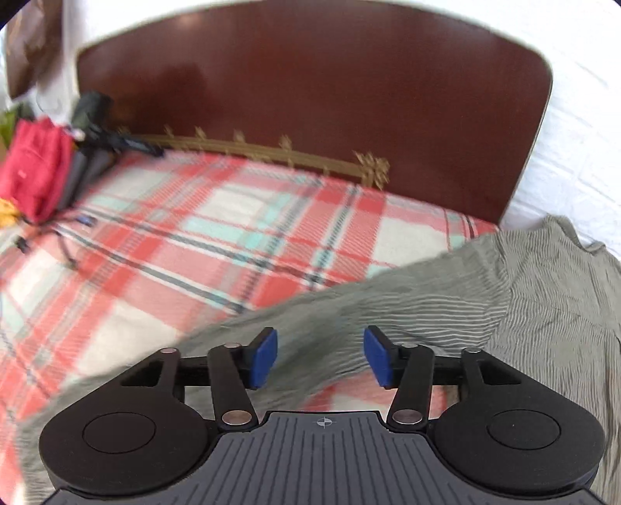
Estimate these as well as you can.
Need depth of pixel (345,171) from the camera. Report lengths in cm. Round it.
The depth is 34 centimetres.
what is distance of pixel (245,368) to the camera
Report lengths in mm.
Around 85 millimetres.
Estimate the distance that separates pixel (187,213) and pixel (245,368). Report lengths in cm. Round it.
approx 25 centimetres
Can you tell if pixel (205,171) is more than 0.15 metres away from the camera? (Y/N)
Y
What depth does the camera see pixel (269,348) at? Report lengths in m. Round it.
It's 0.11 metres away.
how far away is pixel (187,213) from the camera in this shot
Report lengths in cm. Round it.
Close to 29 centimetres.
